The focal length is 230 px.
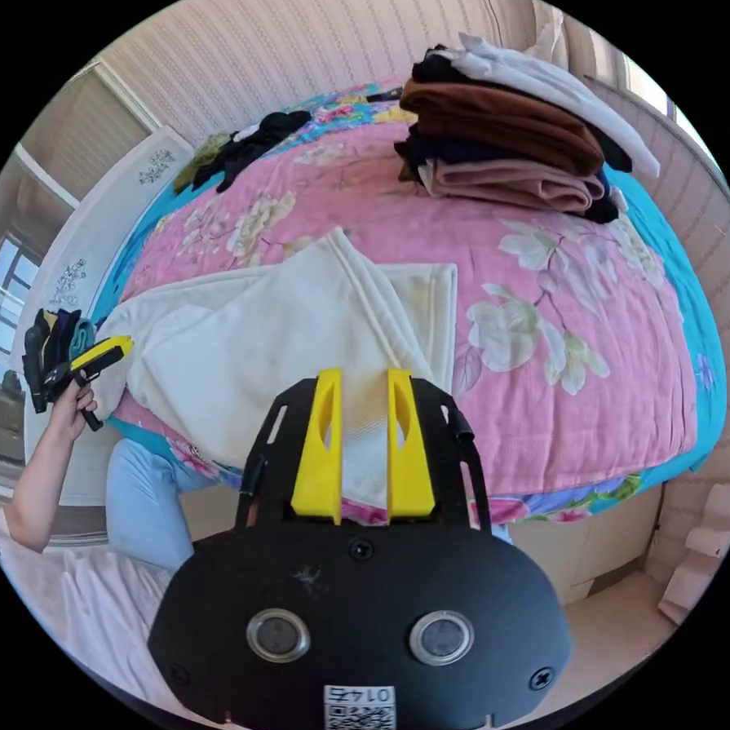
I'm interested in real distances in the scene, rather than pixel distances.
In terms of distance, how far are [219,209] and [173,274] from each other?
0.684 ft

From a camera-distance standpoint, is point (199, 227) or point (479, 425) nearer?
point (479, 425)

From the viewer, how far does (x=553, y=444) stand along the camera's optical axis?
0.507 ft

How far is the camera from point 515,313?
0.649 ft

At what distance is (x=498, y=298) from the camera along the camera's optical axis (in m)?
0.207

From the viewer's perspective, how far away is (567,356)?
0.169 m

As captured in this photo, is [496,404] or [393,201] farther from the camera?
[393,201]

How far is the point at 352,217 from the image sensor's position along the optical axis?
0.291 metres

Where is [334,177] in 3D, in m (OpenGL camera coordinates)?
(-0.055, 0.347, -0.340)

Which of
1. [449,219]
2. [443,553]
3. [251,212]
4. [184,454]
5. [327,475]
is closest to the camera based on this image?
[443,553]

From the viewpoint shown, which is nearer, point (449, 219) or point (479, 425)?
point (479, 425)

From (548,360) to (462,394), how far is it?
92 mm

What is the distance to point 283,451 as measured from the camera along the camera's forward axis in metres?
0.074

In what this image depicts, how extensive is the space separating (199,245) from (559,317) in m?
0.673

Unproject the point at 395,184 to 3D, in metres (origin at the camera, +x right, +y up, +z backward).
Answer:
(0.050, 0.287, -0.298)

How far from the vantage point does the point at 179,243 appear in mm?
457

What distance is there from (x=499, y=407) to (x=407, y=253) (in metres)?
0.194

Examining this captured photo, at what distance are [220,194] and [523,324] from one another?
780 millimetres

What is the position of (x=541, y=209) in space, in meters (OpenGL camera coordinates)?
(0.251, 0.224, -0.223)

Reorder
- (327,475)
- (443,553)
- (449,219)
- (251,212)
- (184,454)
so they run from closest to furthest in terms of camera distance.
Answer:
(443,553) < (327,475) < (449,219) < (184,454) < (251,212)

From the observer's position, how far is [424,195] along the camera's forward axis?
275 millimetres

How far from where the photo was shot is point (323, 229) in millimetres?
297

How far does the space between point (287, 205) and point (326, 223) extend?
0.419 feet
